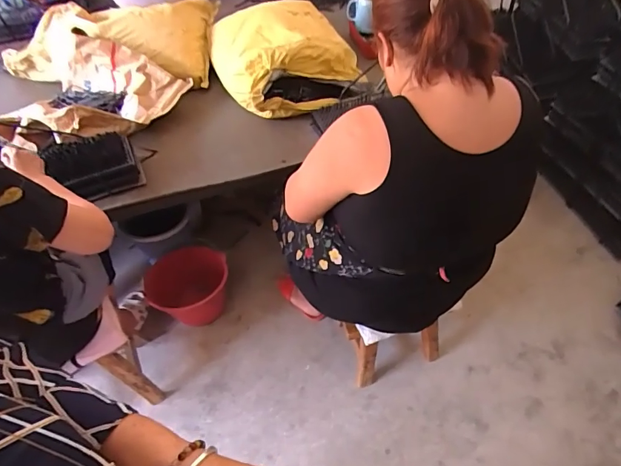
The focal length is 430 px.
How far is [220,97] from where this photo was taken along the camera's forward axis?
1.615 metres

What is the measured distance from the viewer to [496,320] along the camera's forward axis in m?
1.522

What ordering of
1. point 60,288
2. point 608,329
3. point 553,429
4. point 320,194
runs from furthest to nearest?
1. point 608,329
2. point 553,429
3. point 60,288
4. point 320,194

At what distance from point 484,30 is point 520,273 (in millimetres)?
1207

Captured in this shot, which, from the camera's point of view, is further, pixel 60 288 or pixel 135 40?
pixel 135 40

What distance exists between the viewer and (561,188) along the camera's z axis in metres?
1.744

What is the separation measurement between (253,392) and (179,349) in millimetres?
332

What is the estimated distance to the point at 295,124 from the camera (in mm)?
1444

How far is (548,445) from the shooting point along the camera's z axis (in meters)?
1.214

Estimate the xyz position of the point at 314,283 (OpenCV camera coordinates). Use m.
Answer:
(0.012, 0.135, 1.093)

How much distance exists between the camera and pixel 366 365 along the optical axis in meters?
1.309

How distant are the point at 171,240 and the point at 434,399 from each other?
3.491ft

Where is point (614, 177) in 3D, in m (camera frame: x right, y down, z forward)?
(1.146, -0.205, 1.567)

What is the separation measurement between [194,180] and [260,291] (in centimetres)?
52.4

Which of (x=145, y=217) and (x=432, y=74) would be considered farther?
(x=145, y=217)

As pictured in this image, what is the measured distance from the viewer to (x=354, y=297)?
1074mm

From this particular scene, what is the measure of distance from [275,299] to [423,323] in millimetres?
631

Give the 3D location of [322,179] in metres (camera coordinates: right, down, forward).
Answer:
(0.026, -0.104, 0.872)

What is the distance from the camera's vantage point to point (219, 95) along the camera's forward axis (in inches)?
63.71

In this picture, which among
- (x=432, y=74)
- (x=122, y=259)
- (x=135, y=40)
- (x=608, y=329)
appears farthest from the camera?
(x=122, y=259)

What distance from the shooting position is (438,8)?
0.710m

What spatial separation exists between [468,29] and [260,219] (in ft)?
4.482

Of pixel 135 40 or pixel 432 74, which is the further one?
pixel 135 40
